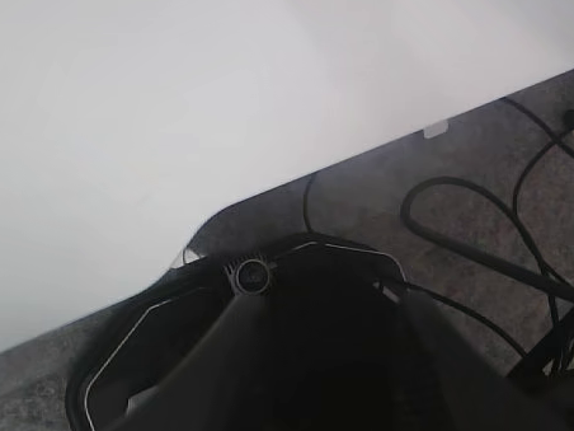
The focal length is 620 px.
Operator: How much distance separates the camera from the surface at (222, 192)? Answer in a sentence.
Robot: It's roughly 0.343 m from the lens.
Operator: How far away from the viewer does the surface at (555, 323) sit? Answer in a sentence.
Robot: It's about 0.556 m away.
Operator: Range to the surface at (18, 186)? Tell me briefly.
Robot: 0.310 m, roughly.
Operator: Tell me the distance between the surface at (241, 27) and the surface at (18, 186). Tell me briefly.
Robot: About 0.145 m.
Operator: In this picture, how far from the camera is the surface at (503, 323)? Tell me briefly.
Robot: Maybe 1.236 m.
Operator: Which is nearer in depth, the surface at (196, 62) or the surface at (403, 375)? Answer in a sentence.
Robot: The closer one is the surface at (403, 375).
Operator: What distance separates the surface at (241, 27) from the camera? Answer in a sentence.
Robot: I'd estimate 0.353 m.
